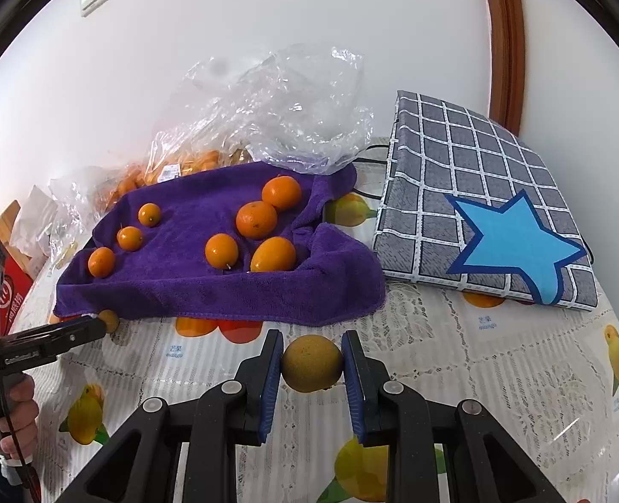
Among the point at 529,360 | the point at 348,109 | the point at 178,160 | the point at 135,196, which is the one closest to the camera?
the point at 529,360

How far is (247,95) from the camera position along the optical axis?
37.1cm

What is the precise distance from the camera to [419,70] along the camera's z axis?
1.254 feet

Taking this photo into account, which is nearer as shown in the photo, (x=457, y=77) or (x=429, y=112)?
(x=429, y=112)

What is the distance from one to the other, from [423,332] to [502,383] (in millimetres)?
73

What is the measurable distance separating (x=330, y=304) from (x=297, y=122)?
270 mm

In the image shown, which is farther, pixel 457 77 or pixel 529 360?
pixel 457 77

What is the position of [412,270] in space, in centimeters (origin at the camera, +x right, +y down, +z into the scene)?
(7.8, 1.3, 18.8)

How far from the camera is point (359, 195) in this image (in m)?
0.31

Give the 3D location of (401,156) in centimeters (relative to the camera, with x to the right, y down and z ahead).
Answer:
(10.1, -10.6, 26.5)

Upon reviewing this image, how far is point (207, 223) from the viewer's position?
0.30 m

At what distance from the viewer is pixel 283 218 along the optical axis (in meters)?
0.28

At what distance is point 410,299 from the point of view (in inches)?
7.46

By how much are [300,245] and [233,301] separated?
0.262 feet

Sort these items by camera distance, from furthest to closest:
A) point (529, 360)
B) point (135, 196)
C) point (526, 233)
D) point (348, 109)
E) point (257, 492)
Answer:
point (135, 196)
point (348, 109)
point (526, 233)
point (529, 360)
point (257, 492)

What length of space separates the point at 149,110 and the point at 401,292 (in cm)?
57.8

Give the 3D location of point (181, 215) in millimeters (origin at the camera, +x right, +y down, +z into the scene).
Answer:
(-175, -52, 328)

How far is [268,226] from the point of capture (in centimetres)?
25.3

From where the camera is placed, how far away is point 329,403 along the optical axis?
14.3cm

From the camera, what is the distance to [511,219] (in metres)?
0.21

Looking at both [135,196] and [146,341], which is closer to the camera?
[146,341]

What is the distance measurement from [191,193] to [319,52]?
0.26 meters

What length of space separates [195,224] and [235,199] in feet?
0.20
